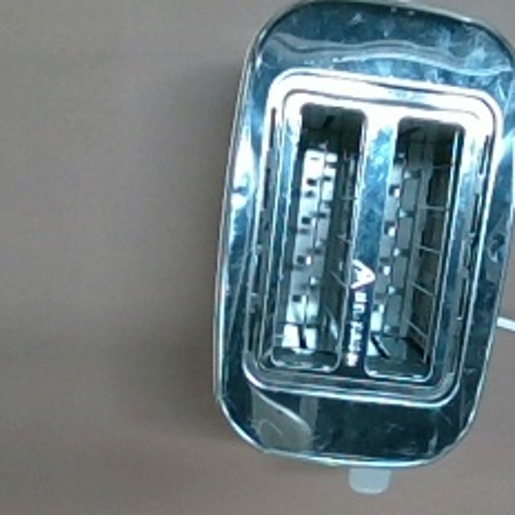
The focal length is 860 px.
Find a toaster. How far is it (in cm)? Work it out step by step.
Position in the image: (369, 260)
Endpoints: (340, 465), (391, 1)
Size in pixels = √((391 − 340)² + (465 − 1)²) = 467 px
Actual size ≈ 24.7 cm
Distance from the camera = focal length × actual size / size in pixels = 860 × 24.7 / 467 = 45.5 cm
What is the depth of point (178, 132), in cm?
61.8
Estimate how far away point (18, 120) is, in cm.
61.1
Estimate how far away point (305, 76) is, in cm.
44.1
